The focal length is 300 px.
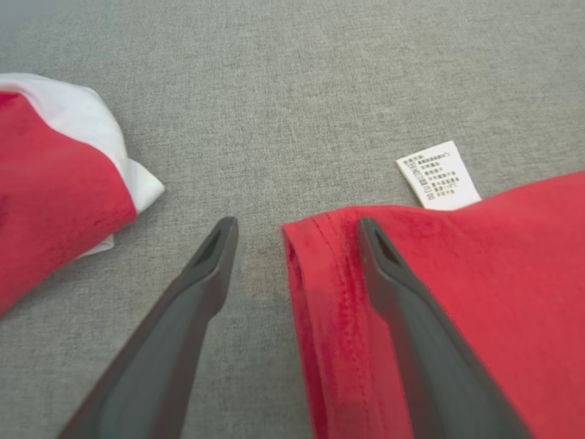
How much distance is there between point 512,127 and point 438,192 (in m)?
0.05

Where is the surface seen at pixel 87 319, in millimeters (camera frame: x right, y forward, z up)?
(-79, 113, -39)

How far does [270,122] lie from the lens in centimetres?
13.6

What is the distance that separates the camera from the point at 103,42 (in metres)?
0.17

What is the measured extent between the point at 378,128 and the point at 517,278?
81 millimetres

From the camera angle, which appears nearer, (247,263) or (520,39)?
(247,263)

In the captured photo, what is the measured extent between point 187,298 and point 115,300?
0.206 feet

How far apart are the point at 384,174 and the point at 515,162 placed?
5.7cm

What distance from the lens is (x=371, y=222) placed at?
100mm

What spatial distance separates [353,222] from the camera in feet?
0.39

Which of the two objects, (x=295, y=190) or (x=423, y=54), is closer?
(x=295, y=190)

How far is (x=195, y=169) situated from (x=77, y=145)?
0.145 feet

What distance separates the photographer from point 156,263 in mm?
118

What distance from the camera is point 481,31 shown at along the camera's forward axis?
0.15 m

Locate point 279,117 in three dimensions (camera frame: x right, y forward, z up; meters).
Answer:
(-0.006, 0.137, 0.047)

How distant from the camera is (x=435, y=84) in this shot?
0.460 ft

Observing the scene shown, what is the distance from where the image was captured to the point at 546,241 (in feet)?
0.37

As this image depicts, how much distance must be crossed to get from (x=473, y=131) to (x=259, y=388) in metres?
0.14

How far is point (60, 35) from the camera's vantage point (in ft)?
0.57

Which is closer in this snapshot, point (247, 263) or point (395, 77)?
point (247, 263)

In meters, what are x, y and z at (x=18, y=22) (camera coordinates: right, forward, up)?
(-0.188, 0.185, 0.135)
